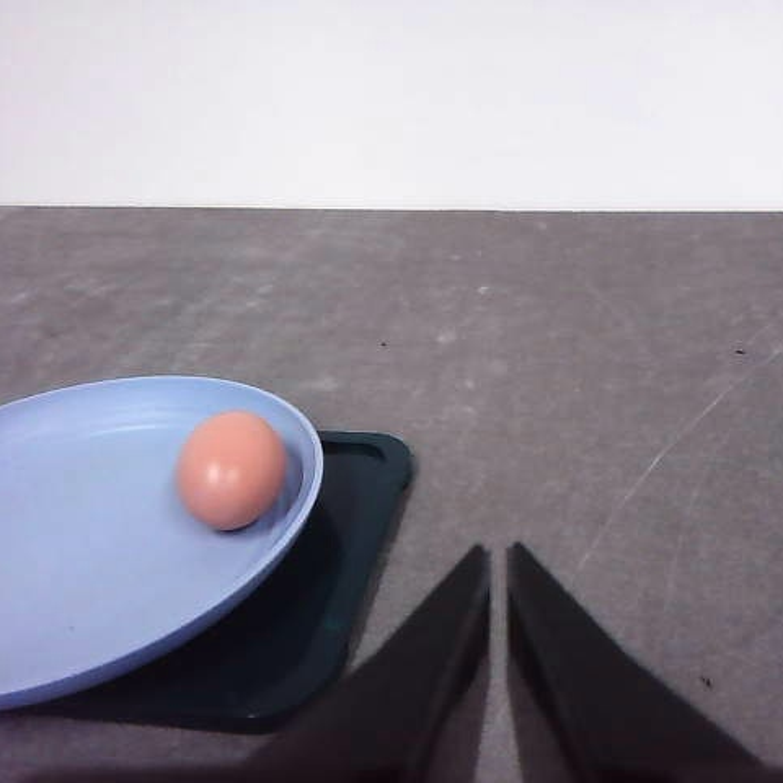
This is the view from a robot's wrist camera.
Distance, the light-blue plate @ (x=74, y=539) to the flat black tray @ (x=310, y=620)? (in centimeters) Leave out the unit. 11.5
Does the pinkish-brown egg fit in 1.9 centimeters of space side to side? no
Depth estimate for the flat black tray, please. (in centimeters) Leave out the unit. 27.6
